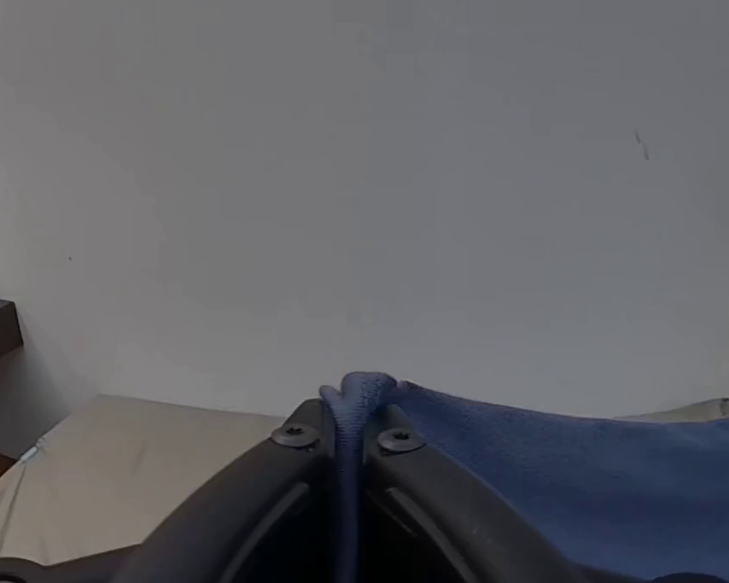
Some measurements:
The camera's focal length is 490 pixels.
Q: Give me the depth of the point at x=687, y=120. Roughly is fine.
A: 86 centimeters
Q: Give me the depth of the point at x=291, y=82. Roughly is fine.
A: 92 centimeters
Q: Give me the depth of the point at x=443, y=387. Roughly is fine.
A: 111 centimeters
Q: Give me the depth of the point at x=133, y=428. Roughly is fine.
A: 110 centimeters
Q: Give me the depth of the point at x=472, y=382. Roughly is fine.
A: 110 centimeters
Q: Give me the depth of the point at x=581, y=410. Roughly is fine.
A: 110 centimeters
